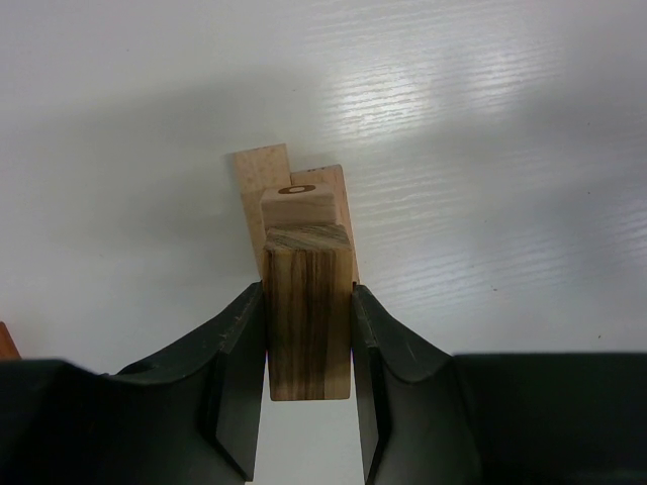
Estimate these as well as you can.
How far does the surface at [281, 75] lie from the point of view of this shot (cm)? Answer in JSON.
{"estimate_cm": 18.3}
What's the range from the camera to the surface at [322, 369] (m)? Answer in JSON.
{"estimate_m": 0.138}
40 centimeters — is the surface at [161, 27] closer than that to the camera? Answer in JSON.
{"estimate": true}
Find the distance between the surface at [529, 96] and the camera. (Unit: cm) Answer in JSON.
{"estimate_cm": 19.1}
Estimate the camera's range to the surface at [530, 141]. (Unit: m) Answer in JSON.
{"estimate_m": 0.198}
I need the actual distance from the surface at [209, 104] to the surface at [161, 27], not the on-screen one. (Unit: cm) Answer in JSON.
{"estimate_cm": 3.7}
